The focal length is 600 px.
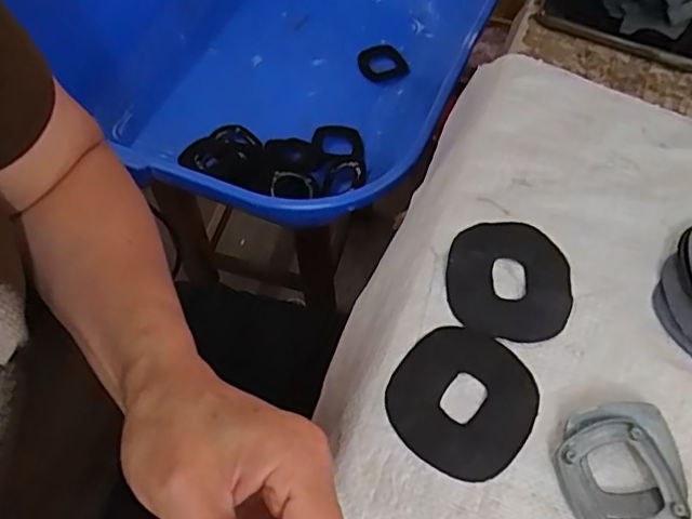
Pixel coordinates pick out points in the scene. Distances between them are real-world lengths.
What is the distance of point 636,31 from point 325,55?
1.497 ft

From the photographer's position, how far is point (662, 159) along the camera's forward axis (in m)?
0.44

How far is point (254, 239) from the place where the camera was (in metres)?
1.20

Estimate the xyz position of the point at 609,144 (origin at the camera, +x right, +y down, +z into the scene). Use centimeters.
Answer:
(19.5, -8.5, 44.6)

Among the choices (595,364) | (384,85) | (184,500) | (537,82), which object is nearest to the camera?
(184,500)

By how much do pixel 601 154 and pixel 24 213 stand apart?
1.241 feet

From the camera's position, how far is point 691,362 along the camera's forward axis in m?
0.36

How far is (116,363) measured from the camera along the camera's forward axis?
0.881 feet

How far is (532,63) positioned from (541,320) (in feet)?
0.74

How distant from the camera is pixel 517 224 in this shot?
0.40 m

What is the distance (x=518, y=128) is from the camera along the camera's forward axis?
440 millimetres

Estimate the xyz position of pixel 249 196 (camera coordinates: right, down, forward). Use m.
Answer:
(-0.083, -0.054, 0.518)

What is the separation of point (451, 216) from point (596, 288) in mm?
101

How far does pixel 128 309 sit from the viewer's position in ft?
0.88

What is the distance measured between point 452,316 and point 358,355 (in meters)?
0.06

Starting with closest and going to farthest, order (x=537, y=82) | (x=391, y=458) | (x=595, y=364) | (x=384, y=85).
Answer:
(x=391, y=458) < (x=595, y=364) < (x=537, y=82) < (x=384, y=85)

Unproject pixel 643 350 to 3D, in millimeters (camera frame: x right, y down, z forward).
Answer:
(178, 55, 360)

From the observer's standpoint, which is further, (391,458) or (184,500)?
(391,458)

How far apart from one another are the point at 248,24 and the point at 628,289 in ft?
2.25

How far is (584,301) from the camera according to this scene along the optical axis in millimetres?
373

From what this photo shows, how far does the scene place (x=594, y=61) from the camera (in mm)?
492

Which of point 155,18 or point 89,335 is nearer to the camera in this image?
point 89,335

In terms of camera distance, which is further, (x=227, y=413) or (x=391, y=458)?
(x=391, y=458)
